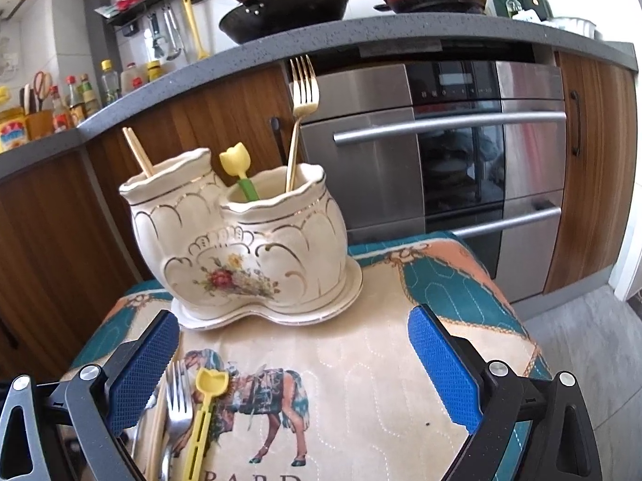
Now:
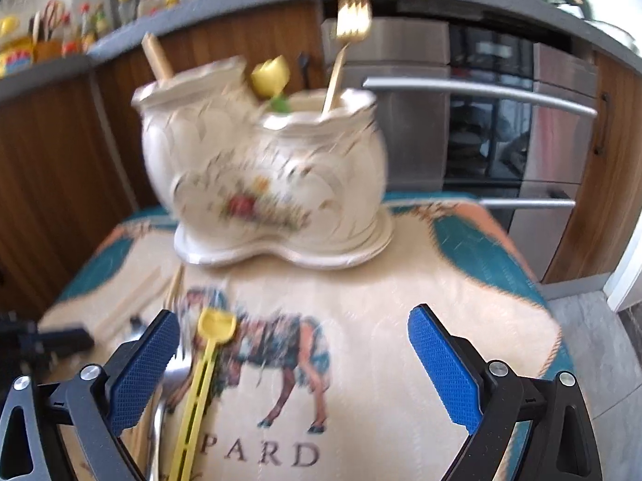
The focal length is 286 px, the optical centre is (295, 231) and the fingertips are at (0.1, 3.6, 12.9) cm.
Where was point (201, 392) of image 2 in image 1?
[201, 437]
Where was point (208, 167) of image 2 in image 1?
[189, 249]
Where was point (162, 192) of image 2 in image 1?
[155, 271]
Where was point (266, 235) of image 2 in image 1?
[248, 301]
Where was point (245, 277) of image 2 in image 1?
[234, 339]
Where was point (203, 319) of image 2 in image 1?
[200, 376]
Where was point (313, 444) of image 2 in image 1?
[296, 475]
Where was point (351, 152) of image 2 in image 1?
[308, 223]
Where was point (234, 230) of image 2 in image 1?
[220, 300]
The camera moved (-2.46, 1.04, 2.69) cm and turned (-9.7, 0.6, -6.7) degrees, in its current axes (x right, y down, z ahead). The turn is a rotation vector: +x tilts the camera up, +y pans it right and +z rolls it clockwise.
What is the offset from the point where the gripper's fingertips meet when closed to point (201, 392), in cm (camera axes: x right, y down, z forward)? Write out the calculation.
Match in image 1: (201, 437)
Lens distortion: too large to triangulate
Depth ≈ 13.8 cm
Right of the camera ≈ -5.3 cm
Down from the camera ≈ 9.2 cm
Offset = (right, down, depth) - fingertips = (-5.3, 9.2, 13.8) - (0.1, 3.6, 12.9) = (-5.4, 5.6, 0.9) cm
If I closed now, would that point be between the fingertips? no
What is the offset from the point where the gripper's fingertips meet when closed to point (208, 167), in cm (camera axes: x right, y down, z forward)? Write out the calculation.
Match in image 1: (189, 249)
Lens distortion: too large to triangulate
Depth ≈ 17.0 cm
Right of the camera ≈ -5.4 cm
Down from the camera ≈ -4.0 cm
Offset = (right, down, depth) - fingertips = (-5.4, -4.0, 17.0) - (0.1, 3.6, 12.9) = (-5.5, -7.6, 4.1) cm
If I closed now, would that point be between the fingertips? no
